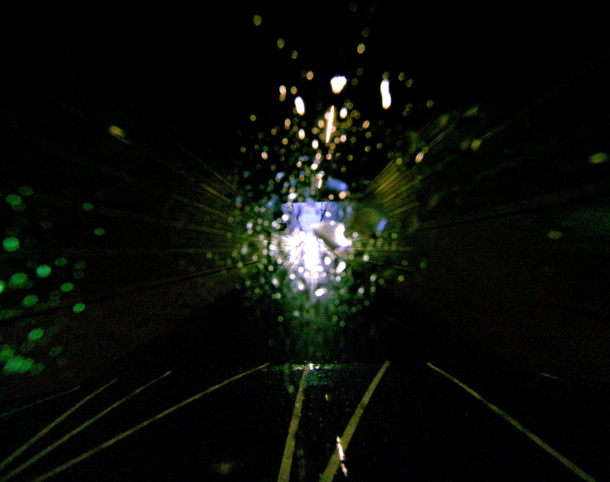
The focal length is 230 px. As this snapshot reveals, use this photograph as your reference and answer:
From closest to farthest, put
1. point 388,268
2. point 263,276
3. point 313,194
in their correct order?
point 388,268
point 263,276
point 313,194

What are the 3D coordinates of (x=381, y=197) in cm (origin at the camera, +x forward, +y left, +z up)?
(760, -250, 142)

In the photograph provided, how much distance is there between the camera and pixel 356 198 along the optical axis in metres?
12.1

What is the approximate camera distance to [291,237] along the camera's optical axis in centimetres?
2852

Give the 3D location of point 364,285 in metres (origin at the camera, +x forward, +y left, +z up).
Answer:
(8.23, -2.12, -1.59)

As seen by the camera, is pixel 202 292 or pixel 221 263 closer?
pixel 202 292

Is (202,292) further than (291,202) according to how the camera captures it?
No

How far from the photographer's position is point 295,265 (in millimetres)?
15088

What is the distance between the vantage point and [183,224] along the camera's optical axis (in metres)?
4.65

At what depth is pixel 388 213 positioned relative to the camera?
267 inches

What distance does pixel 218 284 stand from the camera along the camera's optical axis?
6353 millimetres

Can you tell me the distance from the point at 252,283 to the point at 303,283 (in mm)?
1943

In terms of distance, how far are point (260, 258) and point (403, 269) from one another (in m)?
7.45

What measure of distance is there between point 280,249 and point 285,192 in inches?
199

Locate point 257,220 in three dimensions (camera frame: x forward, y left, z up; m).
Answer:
(10.96, 2.22, 0.93)

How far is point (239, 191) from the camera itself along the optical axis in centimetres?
824

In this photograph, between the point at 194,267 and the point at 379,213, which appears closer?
the point at 194,267

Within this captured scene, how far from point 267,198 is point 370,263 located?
734 cm

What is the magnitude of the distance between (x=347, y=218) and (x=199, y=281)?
11187 millimetres

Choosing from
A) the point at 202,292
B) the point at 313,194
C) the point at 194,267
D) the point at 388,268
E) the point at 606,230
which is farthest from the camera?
the point at 313,194

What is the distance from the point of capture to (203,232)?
5531 millimetres

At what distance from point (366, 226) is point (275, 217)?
8357mm

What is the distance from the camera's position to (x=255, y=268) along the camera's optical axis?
34.4ft
